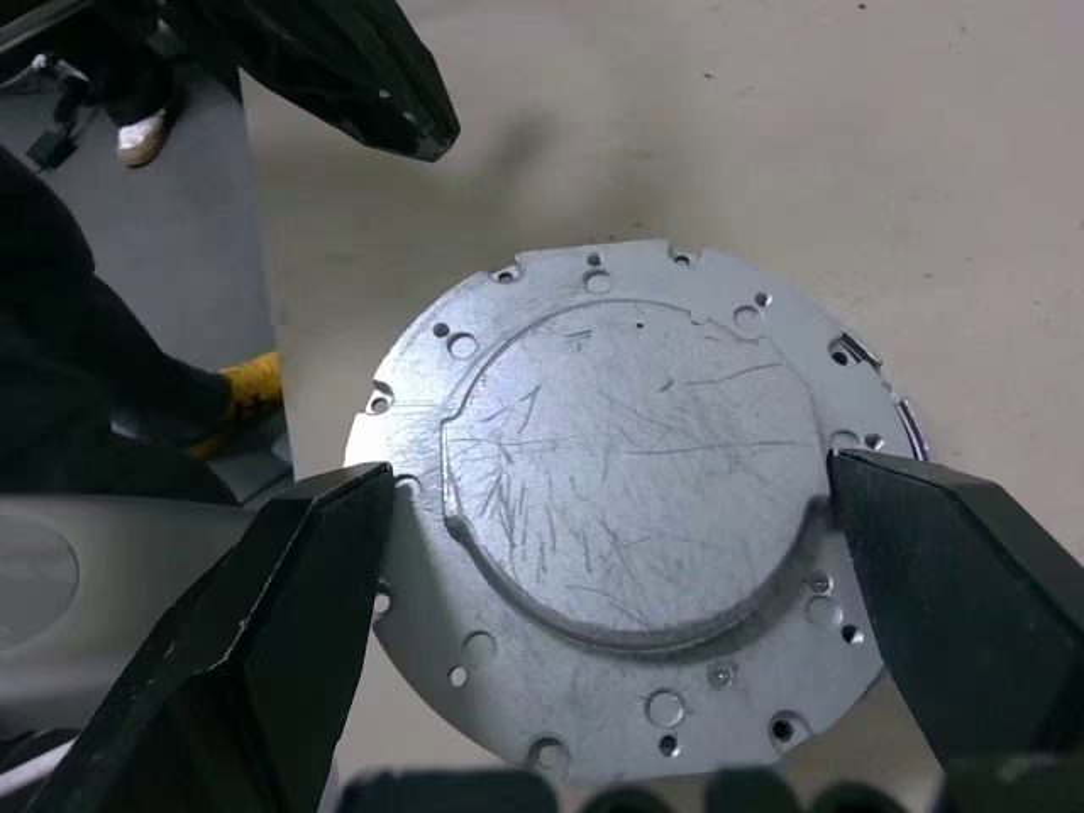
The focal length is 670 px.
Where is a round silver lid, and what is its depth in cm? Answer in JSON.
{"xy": [622, 600], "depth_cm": 8.9}
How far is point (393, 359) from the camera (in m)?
0.107
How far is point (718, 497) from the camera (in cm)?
9.3
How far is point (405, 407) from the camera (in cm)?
10.4
